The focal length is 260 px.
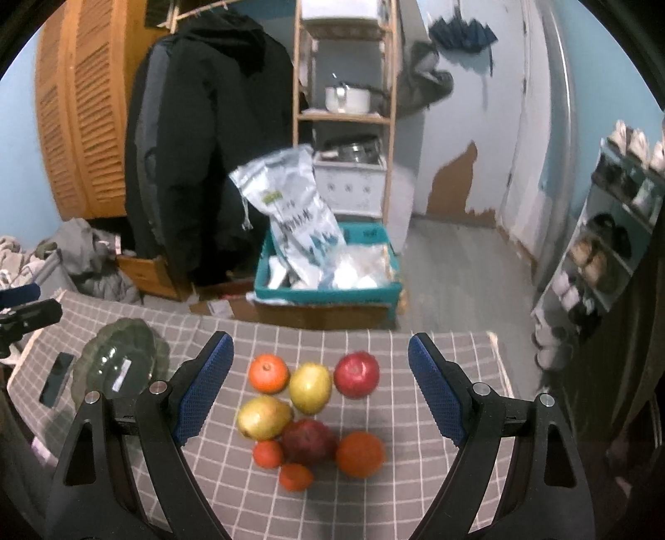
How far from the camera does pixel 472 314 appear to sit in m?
0.961

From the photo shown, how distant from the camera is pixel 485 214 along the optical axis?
1531 mm

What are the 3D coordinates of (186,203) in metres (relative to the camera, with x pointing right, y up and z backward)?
(-0.347, 0.168, -0.578)

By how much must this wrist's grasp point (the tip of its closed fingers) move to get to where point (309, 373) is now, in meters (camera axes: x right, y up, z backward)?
(-0.018, -0.112, -0.213)

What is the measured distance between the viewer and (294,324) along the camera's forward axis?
0.649 meters

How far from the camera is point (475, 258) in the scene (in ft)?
4.170

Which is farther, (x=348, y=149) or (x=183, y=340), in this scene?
(x=348, y=149)

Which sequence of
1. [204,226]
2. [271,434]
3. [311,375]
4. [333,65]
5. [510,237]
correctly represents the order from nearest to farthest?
[271,434] → [311,375] → [204,226] → [333,65] → [510,237]

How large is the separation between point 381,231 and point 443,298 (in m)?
0.521

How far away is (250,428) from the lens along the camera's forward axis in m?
0.274

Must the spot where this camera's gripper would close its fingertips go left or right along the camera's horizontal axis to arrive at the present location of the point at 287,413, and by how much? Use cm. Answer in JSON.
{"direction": "left", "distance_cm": 4.8}

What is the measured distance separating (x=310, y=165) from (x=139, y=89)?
590 mm

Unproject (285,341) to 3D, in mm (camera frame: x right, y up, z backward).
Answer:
(-63, -126, -434)

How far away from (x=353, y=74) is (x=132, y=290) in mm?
1295

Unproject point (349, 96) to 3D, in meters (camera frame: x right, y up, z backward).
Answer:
(0.083, 0.509, -0.633)

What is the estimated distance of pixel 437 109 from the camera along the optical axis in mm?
1167

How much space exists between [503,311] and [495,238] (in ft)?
2.388

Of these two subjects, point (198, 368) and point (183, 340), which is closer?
point (198, 368)

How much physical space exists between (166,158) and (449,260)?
52.30 inches

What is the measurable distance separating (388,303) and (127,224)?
3.913 feet

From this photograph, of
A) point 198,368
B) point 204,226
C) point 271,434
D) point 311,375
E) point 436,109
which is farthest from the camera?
point 436,109

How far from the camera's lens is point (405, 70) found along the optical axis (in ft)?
1.893

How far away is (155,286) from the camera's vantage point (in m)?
0.943

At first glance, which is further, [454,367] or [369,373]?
[369,373]

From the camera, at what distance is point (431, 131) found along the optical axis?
49.80 inches

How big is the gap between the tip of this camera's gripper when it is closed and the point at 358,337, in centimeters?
32.1

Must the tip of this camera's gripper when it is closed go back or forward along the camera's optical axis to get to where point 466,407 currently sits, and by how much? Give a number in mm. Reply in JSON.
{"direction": "back", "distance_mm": 66}
